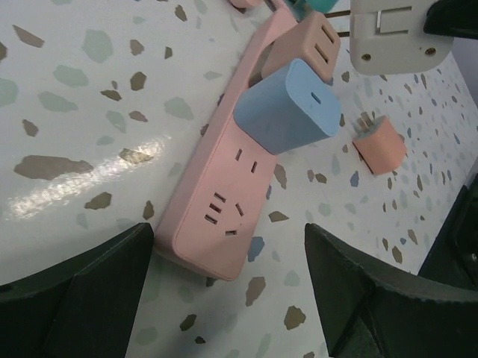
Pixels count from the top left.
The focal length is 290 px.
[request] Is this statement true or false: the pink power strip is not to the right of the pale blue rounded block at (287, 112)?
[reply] True.
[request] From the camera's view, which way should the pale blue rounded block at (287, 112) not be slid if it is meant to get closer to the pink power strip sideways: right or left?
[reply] Right.
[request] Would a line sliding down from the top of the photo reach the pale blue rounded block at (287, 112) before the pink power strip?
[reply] Yes.
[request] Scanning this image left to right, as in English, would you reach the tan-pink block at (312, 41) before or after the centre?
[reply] After.
